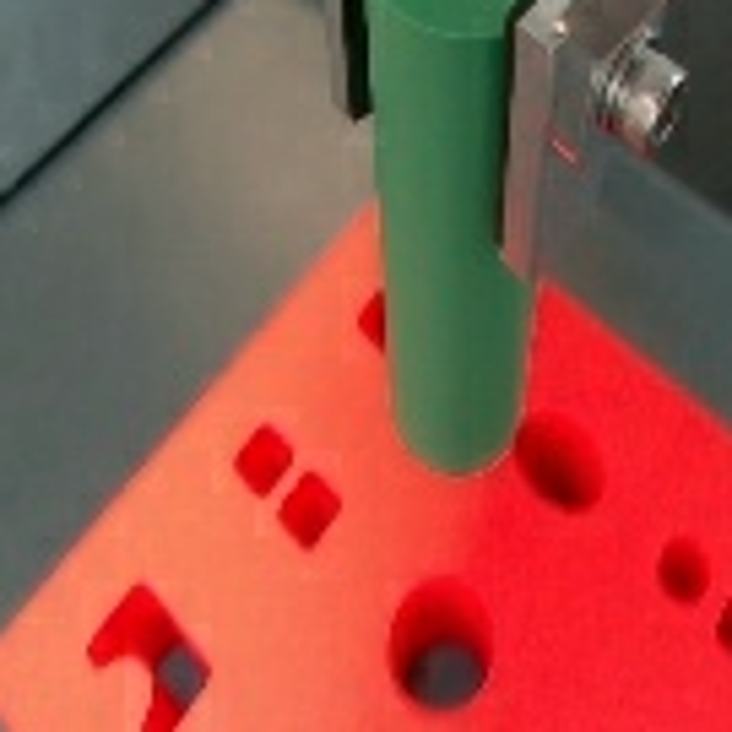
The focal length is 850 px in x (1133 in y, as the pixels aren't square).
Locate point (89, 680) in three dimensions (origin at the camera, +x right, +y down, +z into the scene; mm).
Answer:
(-94, 80, 297)

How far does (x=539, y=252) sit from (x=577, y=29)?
3.1 cm

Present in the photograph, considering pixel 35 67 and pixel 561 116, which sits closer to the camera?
pixel 561 116

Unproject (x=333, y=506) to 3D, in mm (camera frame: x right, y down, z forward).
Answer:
(-12, 40, 326)

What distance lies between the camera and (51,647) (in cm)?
30.3

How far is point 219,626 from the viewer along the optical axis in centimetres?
30.0

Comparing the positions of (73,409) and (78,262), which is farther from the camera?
(78,262)

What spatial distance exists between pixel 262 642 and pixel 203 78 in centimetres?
27.7

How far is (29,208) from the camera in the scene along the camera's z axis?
0.454m

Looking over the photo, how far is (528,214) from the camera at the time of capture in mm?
123

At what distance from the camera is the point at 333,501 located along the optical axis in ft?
1.058

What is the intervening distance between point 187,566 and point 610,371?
0.551 ft

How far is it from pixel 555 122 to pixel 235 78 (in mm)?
397

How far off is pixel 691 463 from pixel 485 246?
198mm

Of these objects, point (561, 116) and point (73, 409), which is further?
point (73, 409)

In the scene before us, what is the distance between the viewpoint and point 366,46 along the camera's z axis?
0.140 m

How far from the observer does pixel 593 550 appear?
29.6 cm

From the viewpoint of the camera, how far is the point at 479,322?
0.504 feet

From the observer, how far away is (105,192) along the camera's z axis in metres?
0.455

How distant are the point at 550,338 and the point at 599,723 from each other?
113 millimetres

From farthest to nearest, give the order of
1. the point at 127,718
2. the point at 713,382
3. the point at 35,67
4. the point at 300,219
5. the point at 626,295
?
the point at 35,67, the point at 300,219, the point at 626,295, the point at 713,382, the point at 127,718

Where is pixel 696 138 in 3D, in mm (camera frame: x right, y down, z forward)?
(161, -83, 398)

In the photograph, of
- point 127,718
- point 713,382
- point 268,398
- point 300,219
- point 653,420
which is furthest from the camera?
point 300,219
